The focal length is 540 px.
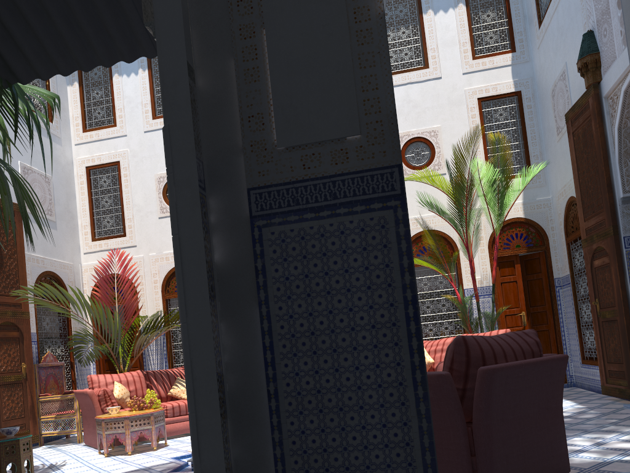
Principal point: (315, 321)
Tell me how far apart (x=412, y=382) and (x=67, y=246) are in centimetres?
613

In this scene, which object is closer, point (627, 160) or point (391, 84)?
point (391, 84)

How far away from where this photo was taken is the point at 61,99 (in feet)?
22.4

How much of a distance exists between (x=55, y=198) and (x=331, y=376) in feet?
19.8

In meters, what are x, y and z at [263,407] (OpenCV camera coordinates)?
(-0.16, 0.26, 1.64)

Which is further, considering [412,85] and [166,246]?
[166,246]

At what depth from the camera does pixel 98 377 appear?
5.27 meters

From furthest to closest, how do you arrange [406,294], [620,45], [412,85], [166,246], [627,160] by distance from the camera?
1. [166,246]
2. [412,85]
3. [627,160]
4. [620,45]
5. [406,294]

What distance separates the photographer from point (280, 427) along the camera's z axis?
1617mm

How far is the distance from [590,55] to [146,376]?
16.1ft

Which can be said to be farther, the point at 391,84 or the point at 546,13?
the point at 546,13

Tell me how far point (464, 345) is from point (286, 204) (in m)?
0.98

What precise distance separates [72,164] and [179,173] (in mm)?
6363

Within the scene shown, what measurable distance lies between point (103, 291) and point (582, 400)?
4.83 m

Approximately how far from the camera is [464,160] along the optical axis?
534 cm

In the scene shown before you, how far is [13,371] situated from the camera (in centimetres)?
532

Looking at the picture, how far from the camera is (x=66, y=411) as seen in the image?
18.3 feet

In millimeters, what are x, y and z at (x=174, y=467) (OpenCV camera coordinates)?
(-948, 979, 3634)

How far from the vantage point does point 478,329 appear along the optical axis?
5.99m

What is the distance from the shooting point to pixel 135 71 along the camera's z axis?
6.82 m

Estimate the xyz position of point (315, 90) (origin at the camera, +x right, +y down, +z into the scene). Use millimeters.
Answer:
(1, -698, 1632)

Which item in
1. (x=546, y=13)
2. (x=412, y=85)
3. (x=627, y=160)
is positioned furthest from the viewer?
(x=412, y=85)

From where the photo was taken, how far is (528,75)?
601 cm
